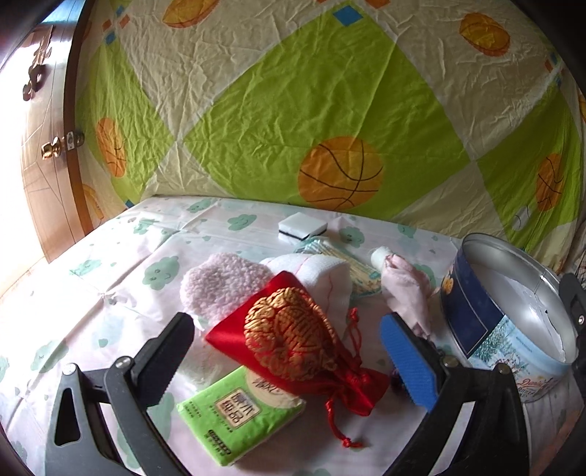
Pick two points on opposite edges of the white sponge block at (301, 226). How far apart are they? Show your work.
Real span ≈ 6.7 cm
Opposite edges: (279, 222), (324, 231)
Span in pixels = √((324 − 279)² + (231 − 222)²) = 46 px
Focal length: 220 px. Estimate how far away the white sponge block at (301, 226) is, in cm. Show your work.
Depth = focal length × real span / span in pixels = 220 × 6.7 / 46 = 32.0 cm
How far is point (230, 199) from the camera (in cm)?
44.8
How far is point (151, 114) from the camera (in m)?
0.341
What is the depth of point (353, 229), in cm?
37.6
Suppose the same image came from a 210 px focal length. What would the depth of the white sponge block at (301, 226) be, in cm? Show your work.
Depth = focal length × real span / span in pixels = 210 × 6.7 / 46 = 30.6 cm
